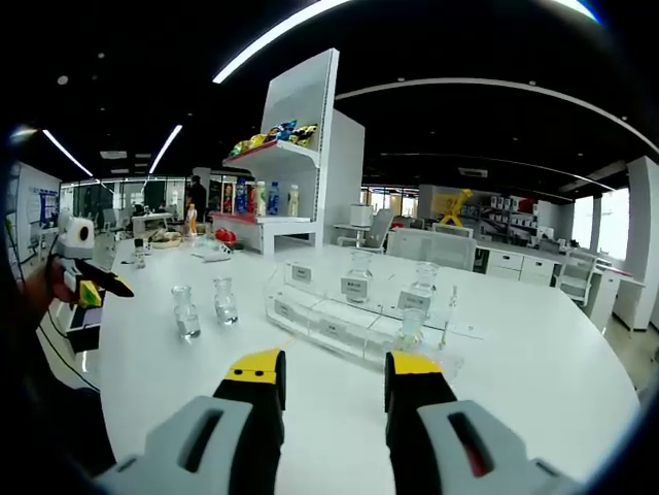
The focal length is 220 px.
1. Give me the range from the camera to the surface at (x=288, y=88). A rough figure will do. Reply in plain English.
The surface at (x=288, y=88) lies at roughly 124 cm from the camera.
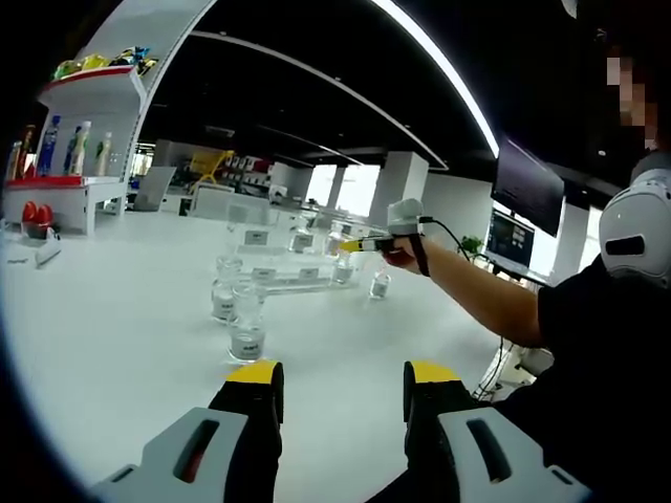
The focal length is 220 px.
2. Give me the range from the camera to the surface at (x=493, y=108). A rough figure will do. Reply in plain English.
The surface at (x=493, y=108) lies at roughly 186 cm from the camera.
